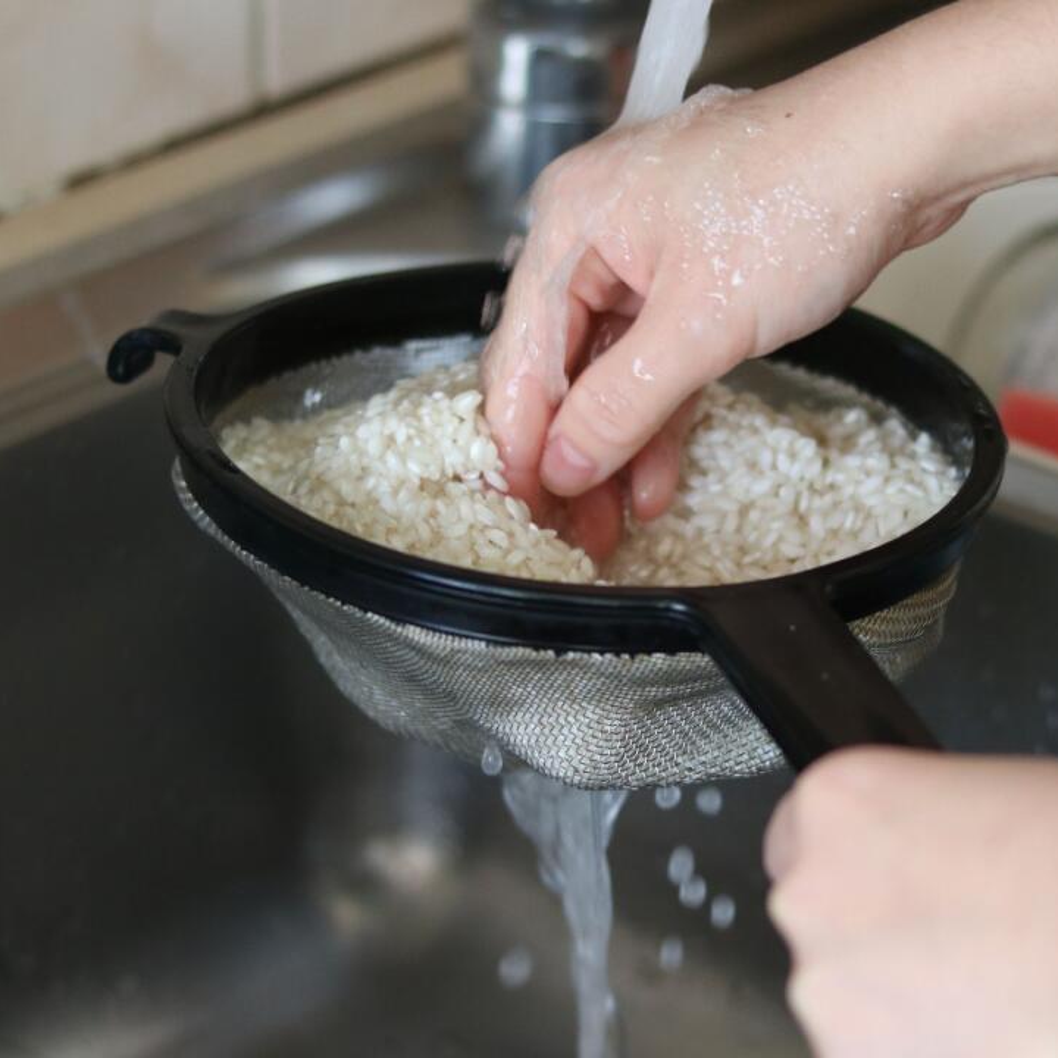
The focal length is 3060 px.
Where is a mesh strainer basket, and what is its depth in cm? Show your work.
Location: (562, 635)
Opposite edges: (109, 372), (929, 650)
Span in the image = sqrt((929 - 109)**2 + (650 - 372)**2) = 866 px
Physical span ~ 20.0 cm
Depth = focal length * physical span / span in the image = 3060 * 20.0 / 866 = 70.7 cm
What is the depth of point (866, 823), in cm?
59.3
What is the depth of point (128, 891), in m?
0.89
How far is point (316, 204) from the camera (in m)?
0.98
